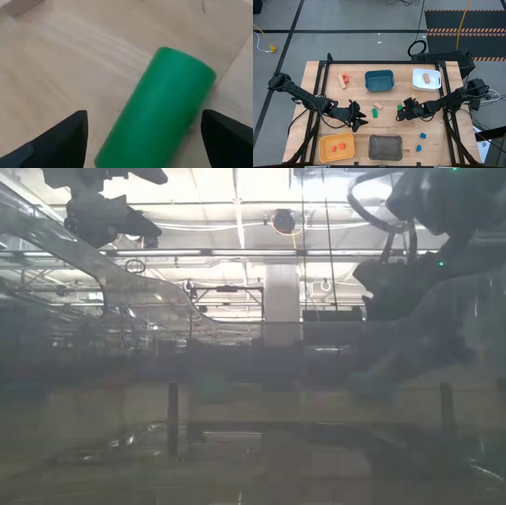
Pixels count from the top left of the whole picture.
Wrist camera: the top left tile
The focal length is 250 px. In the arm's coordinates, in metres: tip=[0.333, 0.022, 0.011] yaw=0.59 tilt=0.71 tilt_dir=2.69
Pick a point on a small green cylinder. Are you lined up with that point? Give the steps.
Small green cylinder: at (156, 120)
Spot straight below the gripper: (143, 119)
Offset right in the picture: about 0.008 m
Offset up in the picture: about -0.002 m
Picture right, in the arm's axes = (cos(yaw), sin(yaw)) = (cos(0.59), sin(0.59)) = (0.831, 0.556)
Picture up, in the arm's axes = (-sin(yaw), cos(yaw)) = (-0.556, 0.831)
Move = offset right * picture right + offset up * picture up = 0.008 * (0.831, 0.556) + (-0.002) * (-0.556, 0.831) = (0.008, 0.003) m
New position = tip + move = (0.333, 0.022) + (0.008, 0.003) = (0.341, 0.025) m
Distance to move = sqrt(0.008^2 + 0.003^2) = 0.009 m
Lined up (within 0.02 m)? 0.009 < 0.02, so yes
